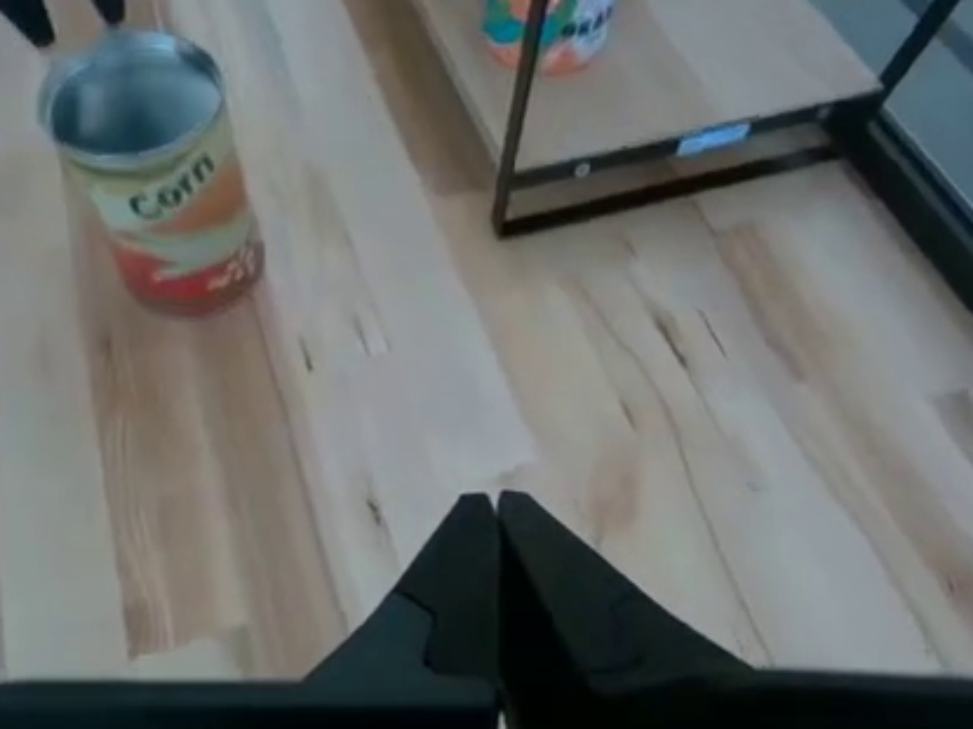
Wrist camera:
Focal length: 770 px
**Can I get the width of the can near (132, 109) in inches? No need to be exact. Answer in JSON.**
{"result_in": 2}

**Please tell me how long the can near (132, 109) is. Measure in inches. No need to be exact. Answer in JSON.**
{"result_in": 4}

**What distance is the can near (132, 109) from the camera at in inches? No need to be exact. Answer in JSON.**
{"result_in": 11}

